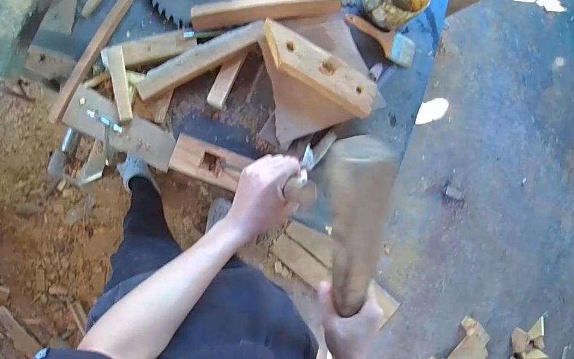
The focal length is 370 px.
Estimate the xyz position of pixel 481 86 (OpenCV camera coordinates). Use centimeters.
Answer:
(99.1, -47.6, 163.1)

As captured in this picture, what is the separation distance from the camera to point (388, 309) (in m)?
1.51

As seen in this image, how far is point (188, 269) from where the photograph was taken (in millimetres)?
435

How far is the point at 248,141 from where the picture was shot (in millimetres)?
723

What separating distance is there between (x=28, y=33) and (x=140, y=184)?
2.813ft

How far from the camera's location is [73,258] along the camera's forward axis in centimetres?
128.4

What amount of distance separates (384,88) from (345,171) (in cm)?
49.1

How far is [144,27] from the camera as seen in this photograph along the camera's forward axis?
67.9 cm

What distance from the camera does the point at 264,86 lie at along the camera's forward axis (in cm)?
72.0

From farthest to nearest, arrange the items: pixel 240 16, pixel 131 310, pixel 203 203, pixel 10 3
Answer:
pixel 203 203 → pixel 240 16 → pixel 10 3 → pixel 131 310

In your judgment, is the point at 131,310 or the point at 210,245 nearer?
the point at 131,310

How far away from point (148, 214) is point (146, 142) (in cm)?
39.3

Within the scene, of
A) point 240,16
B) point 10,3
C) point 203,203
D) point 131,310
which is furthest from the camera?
point 203,203

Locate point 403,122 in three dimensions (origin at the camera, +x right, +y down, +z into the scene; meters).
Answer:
(0.257, -0.126, 0.778)

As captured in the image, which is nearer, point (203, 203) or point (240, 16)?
point (240, 16)

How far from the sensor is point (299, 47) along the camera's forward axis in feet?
2.06

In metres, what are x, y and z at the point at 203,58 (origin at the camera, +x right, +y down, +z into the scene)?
(-0.149, -0.230, 0.658)

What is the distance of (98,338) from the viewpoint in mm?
341

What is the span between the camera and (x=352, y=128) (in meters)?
0.74

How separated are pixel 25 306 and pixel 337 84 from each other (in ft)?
5.07

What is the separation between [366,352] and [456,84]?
1514mm

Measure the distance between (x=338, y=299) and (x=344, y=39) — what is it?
19.35 inches
